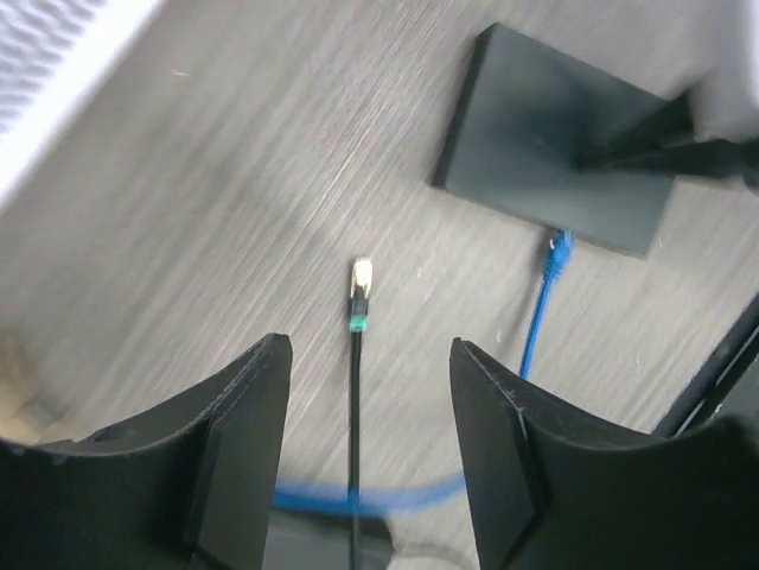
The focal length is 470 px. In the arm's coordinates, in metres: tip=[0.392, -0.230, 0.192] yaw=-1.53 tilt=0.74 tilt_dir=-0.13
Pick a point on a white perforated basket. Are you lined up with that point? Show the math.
White perforated basket: at (62, 46)
Where the gripper would land if it went straight down: (334, 277)
Gap right in the image ≈ -0.150 m
Gap up in the image ≈ 0.133 m
Image right, in the arm's axes = (cos(yaw), sin(yaw)) = (cos(-1.53), sin(-1.53)) = (0.041, -0.999)
Image up, in the arm's axes = (-sin(yaw), cos(yaw)) = (0.999, 0.041)
Move = gap right × image right + gap up × image up = -0.150 × (0.041, -0.999) + 0.133 × (0.999, 0.041) = (0.127, 0.155) m
Goal = tip + move = (0.392, -0.230) + (0.127, 0.155) = (0.519, -0.075) m
Distance to move = √(0.127² + 0.155²) = 0.200 m
Lined up (within 0.02 m)? 0.200 ≥ 0.02, so no
